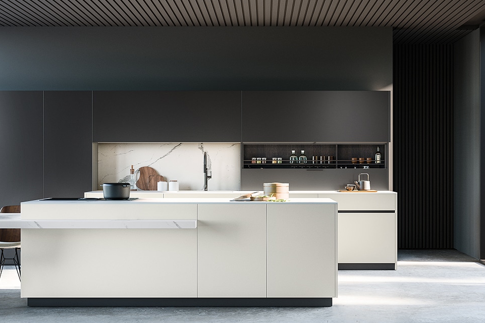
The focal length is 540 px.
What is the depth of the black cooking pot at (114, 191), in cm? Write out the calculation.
Edge pixels: (102, 190), (130, 190)
True size: about 25.6 cm
Size in the image = 130 - 102 = 28 px
Distance from the camera = focal length * true size / size in the image = 540 * 25.6 / 28 = 493.7 cm
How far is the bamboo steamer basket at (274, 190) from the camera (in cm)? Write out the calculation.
Edge pixels: (263, 190), (289, 191)
True size: about 24.1 cm
Size in the image = sqrt((289 - 263)^2 + (191 - 190)^2) = 26 px
Distance from the camera = focal length * true size / size in the image = 540 * 24.1 / 26 = 500.5 cm
